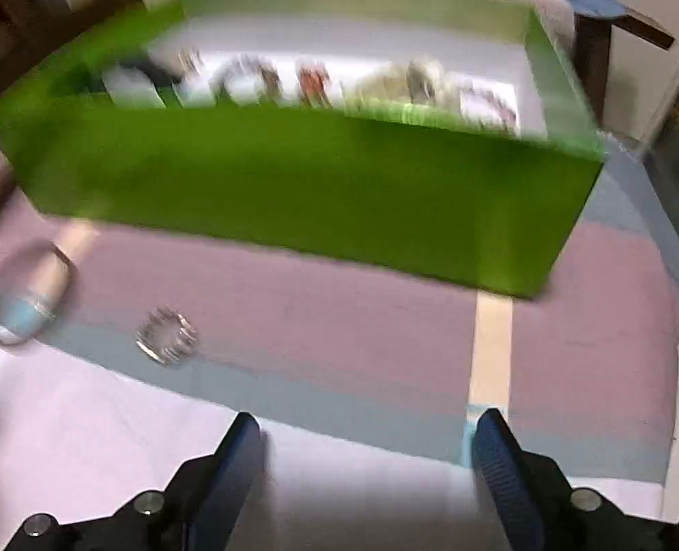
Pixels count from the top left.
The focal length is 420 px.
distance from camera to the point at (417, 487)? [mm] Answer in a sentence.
From the viewpoint of this photo, the point at (417, 487) is 117 millimetres away.
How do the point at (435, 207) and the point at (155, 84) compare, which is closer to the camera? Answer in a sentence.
From the camera's viewpoint, the closer of the point at (435, 207) and the point at (155, 84) is the point at (435, 207).
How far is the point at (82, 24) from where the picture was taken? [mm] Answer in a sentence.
Along the camera's viewing axis, the point at (82, 24) is 233 millimetres out.
